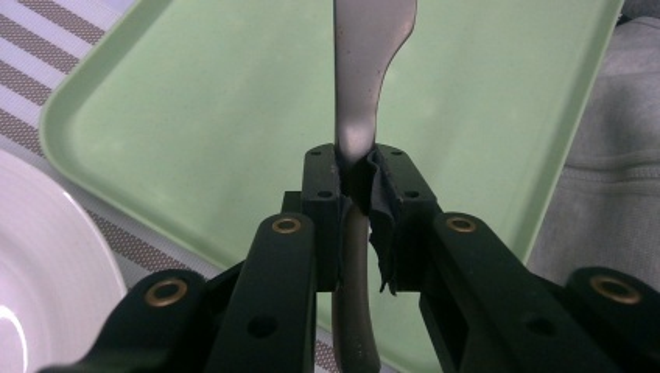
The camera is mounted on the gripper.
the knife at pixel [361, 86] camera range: 0.098 m
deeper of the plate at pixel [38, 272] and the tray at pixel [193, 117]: The tray
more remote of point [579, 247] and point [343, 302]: Point [579, 247]
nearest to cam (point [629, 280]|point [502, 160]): Point [629, 280]
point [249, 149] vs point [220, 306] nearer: Point [220, 306]
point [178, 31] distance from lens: 0.204 m
